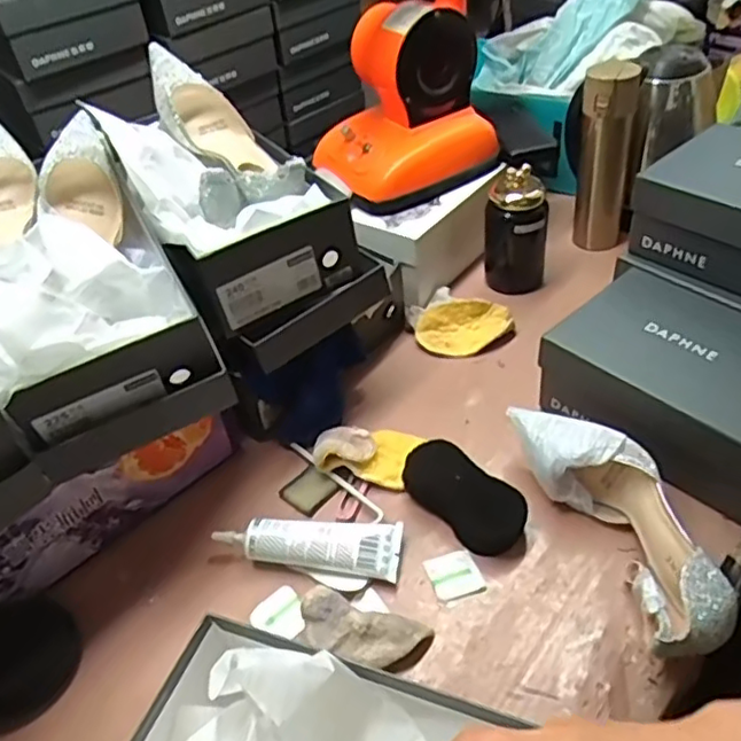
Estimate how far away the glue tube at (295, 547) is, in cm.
64.9
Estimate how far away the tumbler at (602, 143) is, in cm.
91.1
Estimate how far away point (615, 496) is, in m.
0.57
